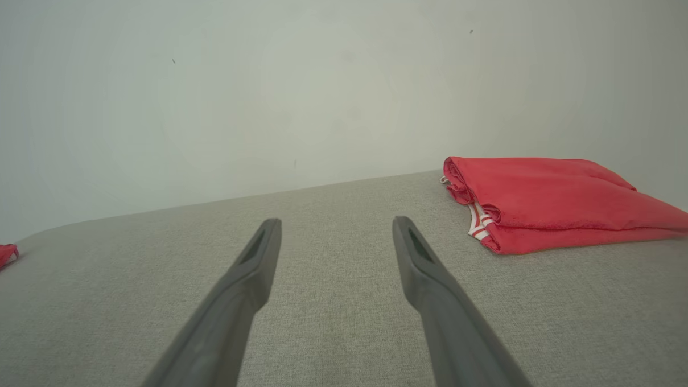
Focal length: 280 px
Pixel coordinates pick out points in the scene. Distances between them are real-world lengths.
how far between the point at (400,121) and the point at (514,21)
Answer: About 25.6 cm apart.
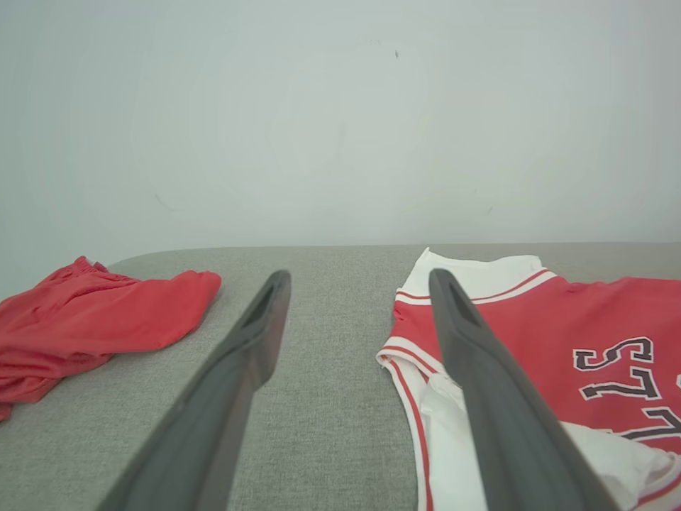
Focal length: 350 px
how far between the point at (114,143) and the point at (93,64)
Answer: About 11.6 cm apart.
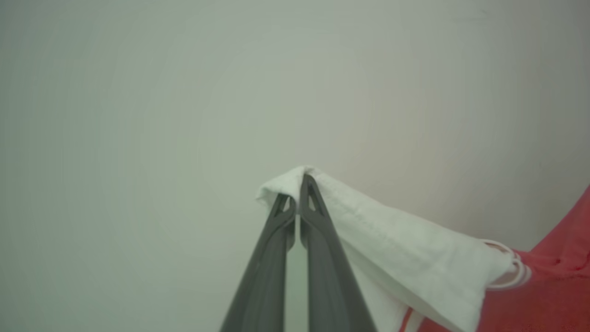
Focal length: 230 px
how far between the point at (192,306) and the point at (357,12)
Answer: About 43.7 cm apart.
